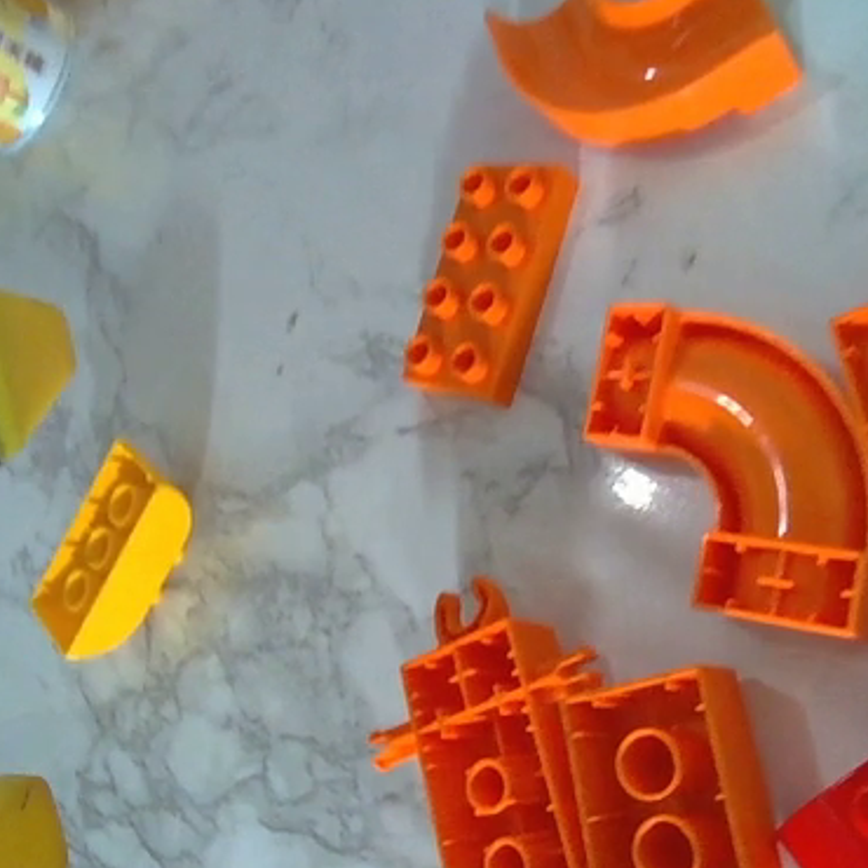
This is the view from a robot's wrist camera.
(1) Which way should the camera pan to push the orange arch further from the centre of the view, left or right?
Solution: left
(2) If the flat orange brick at column 493, row 280 and the orange arch were swept rightward together in the camera's view, which of the orange arch or the flat orange brick at column 493, row 280 would be at the back, liable to be bumped from behind?
Solution: the flat orange brick
(3) A scan reads the image's pixels row by row starting from the top. Which does it reach first, the flat orange brick at column 493, row 280 or the orange arch?
Solution: the orange arch
